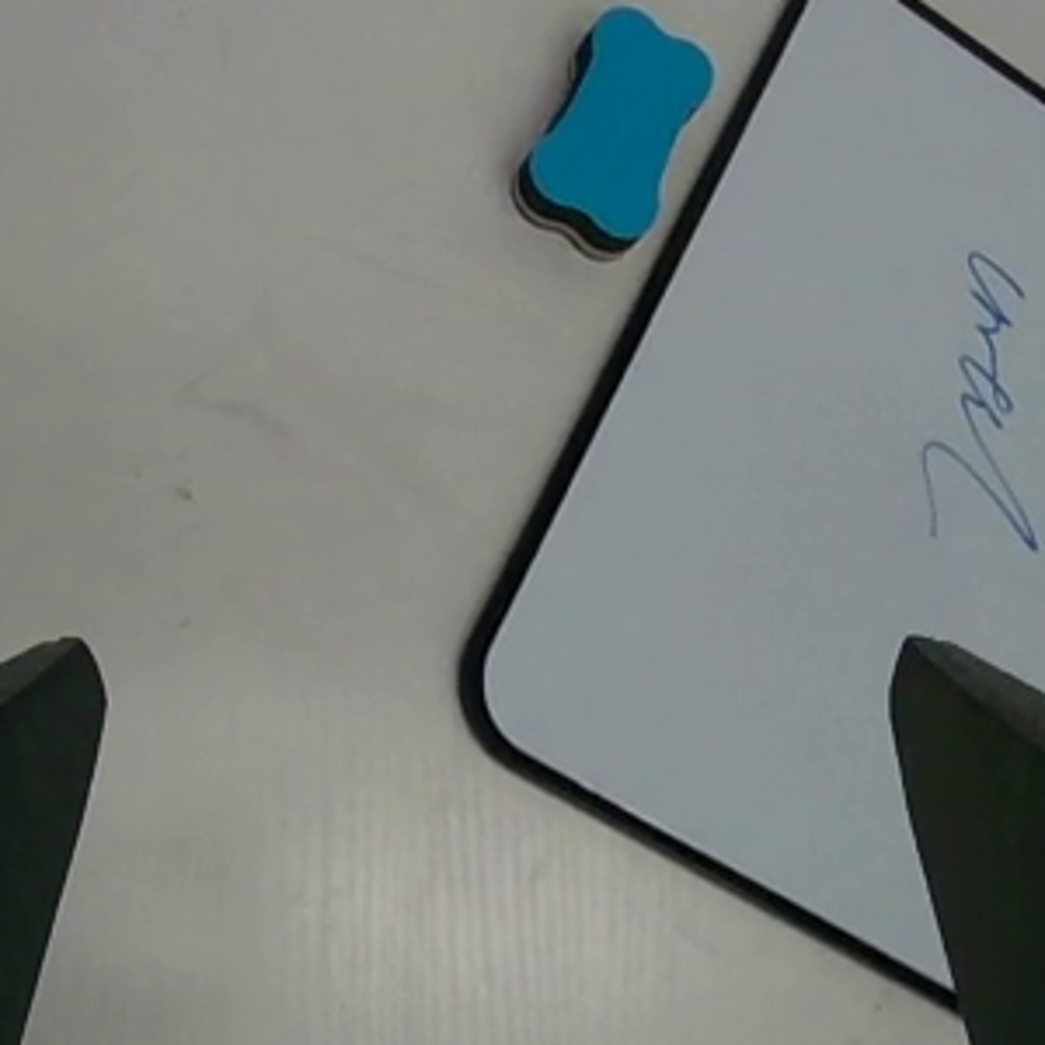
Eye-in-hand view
So how far is the blue eraser located at <593, 168> from the whiteboard located at <952, 377>?
Answer:
about 133 mm
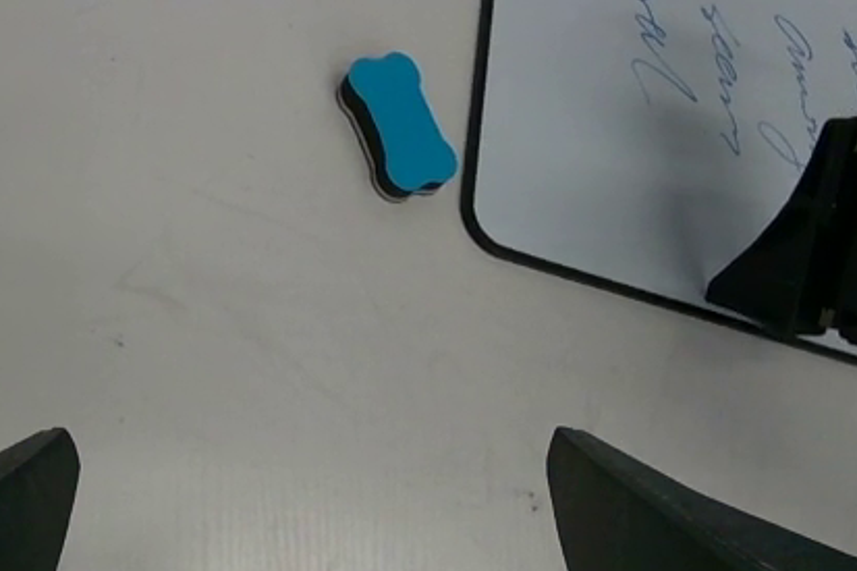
So how far is the whiteboard located at <675, 50> from the blue eraser located at <411, 162>?
Answer:
about 222 mm
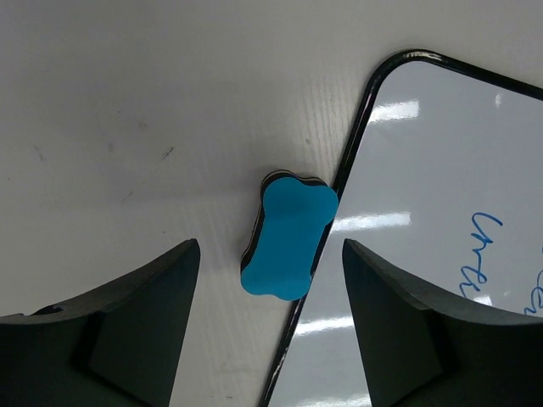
So how far is the blue eraser located at <299, 205> from the whiteboard located at <442, 197>?
Answer:
about 93 mm
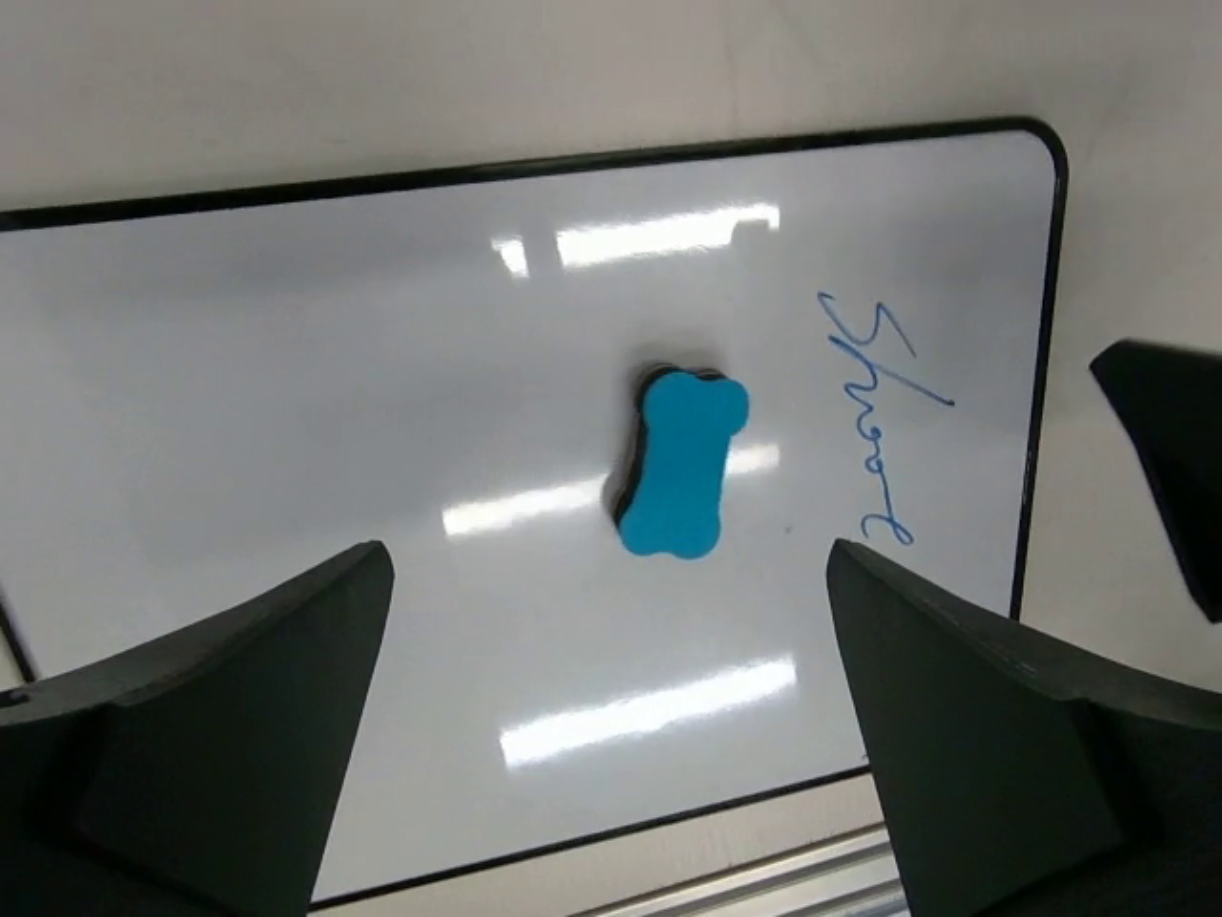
So how far is the blue eraser located at <690, 411> from the whiteboard located at <256, 381>?
Answer:
about 152 mm
